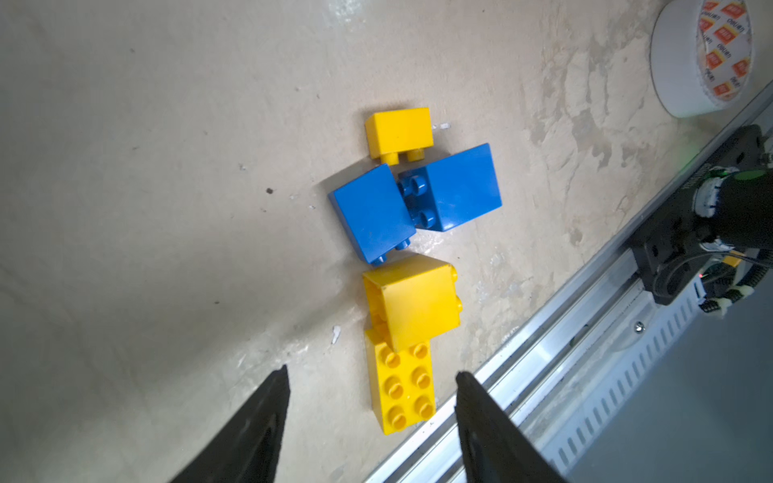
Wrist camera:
**In the image seen by the wrist camera, must the arm shift upward or downward to aim at the blue lego near x=449, y=192?**
up

**Is the gripper more to the left than the blue lego near x=449, y=192 is? (yes/no)**
Yes.

**Q: in the end effector's frame, how should the end effector translate to align with the yellow brick near x=414, y=304, in cm?**
right by 2.1, up by 0.1

**How far does the hand need to go straight ahead to be even with the yellow brick near x=414, y=304, in cm?**
4.0

**how far forward along the approach axis is the blue lego near x=449, y=192 relative to the finger tips
In cm, please.**
6.4

